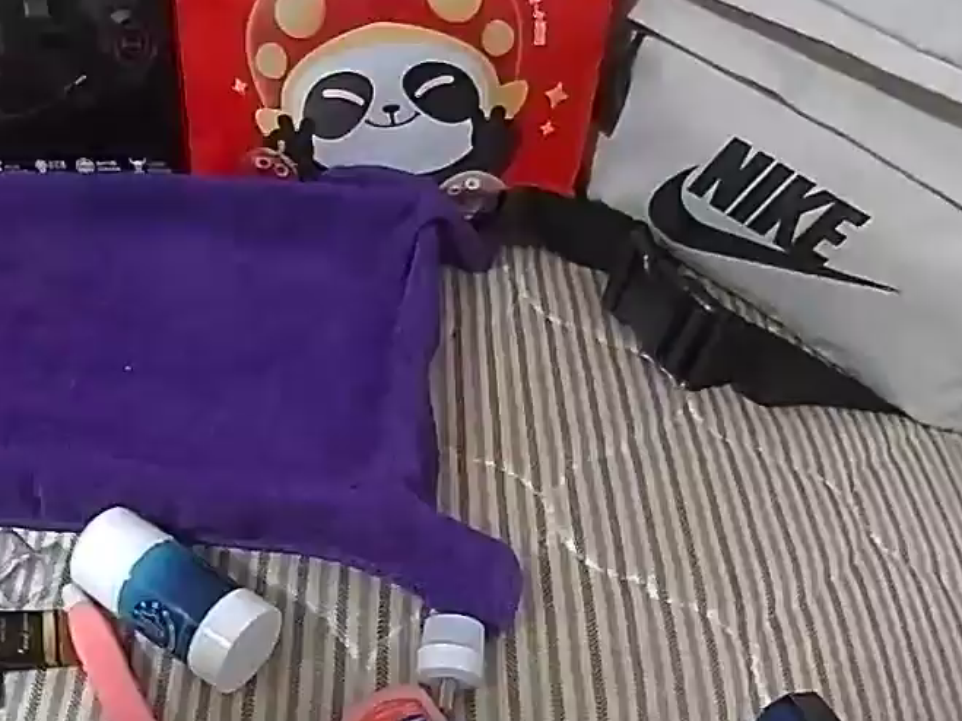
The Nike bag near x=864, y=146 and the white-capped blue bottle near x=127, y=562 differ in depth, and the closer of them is the white-capped blue bottle.
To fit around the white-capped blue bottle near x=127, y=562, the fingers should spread 34mm.
